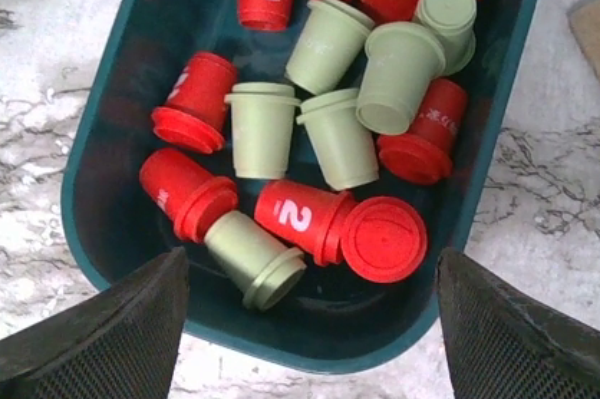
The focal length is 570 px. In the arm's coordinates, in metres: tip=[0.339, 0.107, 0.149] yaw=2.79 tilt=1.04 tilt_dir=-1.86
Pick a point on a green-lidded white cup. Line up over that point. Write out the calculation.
Green-lidded white cup: pixel (335, 32)
Where the gripper would land: (338, 279)
Gap right in the picture ≈ 0.002 m
Gap up in the picture ≈ 0.113 m
Picture right, in the arm's axes = (cos(yaw), sin(yaw)) = (cos(2.79), sin(2.79)) = (-0.939, 0.344)
Picture up, in the arm's axes = (-sin(yaw), cos(yaw)) = (-0.344, -0.939)
Move = gap right × picture right + gap up × picture up = 0.002 × (-0.939, 0.344) + 0.113 × (-0.344, -0.939) = (-0.041, -0.105) m
Target = tip + move = (0.339, 0.107) + (-0.041, -0.105) = (0.298, 0.002) m
Length of the move = √((-0.041)² + (-0.105)²) = 0.113 m
Lined up already (within 0.02 m)? 0.113 ≥ 0.02, so no
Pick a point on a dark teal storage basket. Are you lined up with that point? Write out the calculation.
Dark teal storage basket: pixel (340, 325)
Where the gripper would land: (338, 279)
Gap right in the picture ≈ 0.001 m
Gap up in the picture ≈ -0.021 m
Picture right, in the arm's axes = (cos(yaw), sin(yaw)) = (cos(2.79), sin(2.79)) = (-0.939, 0.344)
Picture up, in the arm's axes = (-sin(yaw), cos(yaw)) = (-0.344, -0.939)
Move = gap right × picture right + gap up × picture up = 0.001 × (-0.939, 0.344) + (-0.021) × (-0.344, -0.939) = (0.006, 0.020) m
Target = tip + move = (0.339, 0.107) + (0.006, 0.020) = (0.345, 0.127) m
Length of the move = √(0.006² + 0.020²) = 0.021 m
Lined up (within 0.02 m)? 0.021 ≥ 0.02, so no
